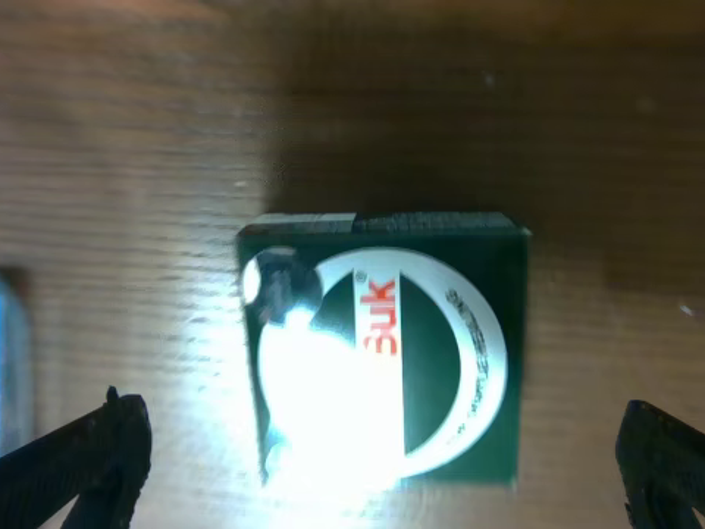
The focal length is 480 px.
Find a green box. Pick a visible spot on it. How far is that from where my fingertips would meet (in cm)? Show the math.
Where the fingertips would meet: at (381, 437), depth: about 9.5 cm
Green box: at (384, 294), depth: about 9.7 cm
Ahead = object depth - fingertip depth = 9.7 - 9.5 = 0.2 cm
Right of the fingertips: about 0.1 cm
Down from the fingertips: about -2.8 cm
Straight-line distance = sqrt(ahead^2 + right^2 + down^2) = sqrt(0.2^2 + 0.1^2 + (-2.8)^2) = 2.8 cm
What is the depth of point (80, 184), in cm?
12.1
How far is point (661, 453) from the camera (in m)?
0.082
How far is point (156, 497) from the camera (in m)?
0.149
